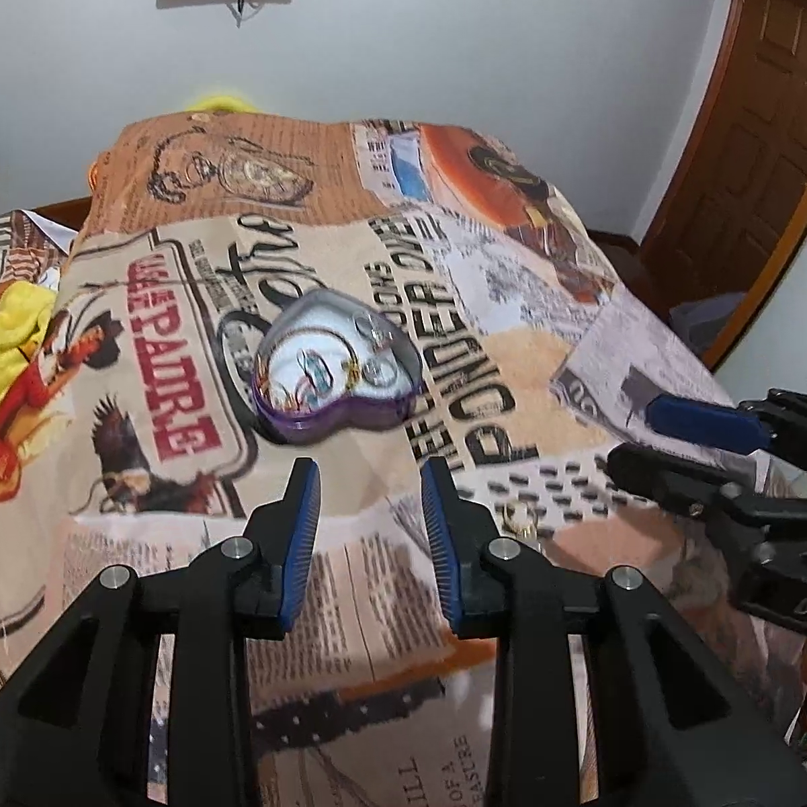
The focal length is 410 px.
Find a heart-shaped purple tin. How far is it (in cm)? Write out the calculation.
Position in the image: (336, 365)
Edges: (254, 376), (414, 347)
Apparent size = sqrt((414 - 254)^2 + (376 - 347)^2) = 163 px
Actual size: about 10.0 cm
Depth = focal length * actual size / apparent size = 410 * 10.0 / 163 = 25.2 cm
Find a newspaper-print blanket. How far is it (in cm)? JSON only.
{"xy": [127, 447], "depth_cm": 20.3}
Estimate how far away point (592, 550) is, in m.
0.174
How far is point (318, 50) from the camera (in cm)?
100.6
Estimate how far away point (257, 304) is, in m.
0.292
